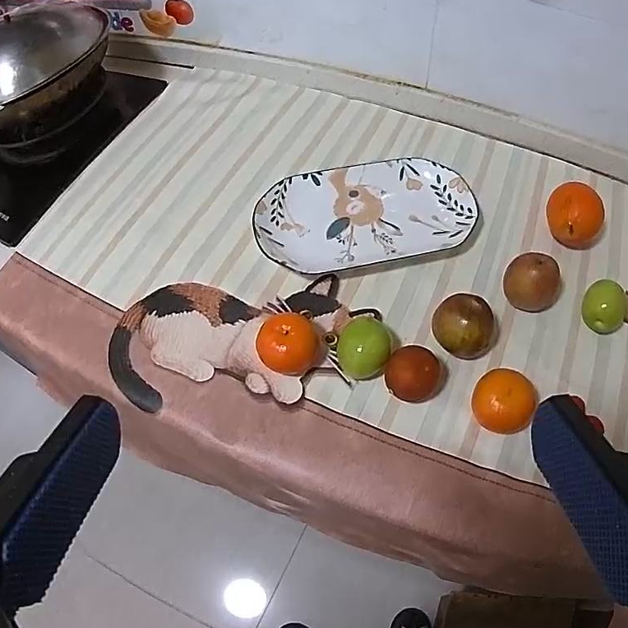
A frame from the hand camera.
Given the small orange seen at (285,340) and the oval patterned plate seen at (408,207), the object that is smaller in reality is the small orange.
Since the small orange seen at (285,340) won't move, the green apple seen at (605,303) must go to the left in the image to meet it.
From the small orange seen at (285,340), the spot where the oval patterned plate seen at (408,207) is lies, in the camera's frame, 14.6 cm to the right, 14.3 cm up and 15.1 cm forward.
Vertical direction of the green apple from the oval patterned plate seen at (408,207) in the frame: down
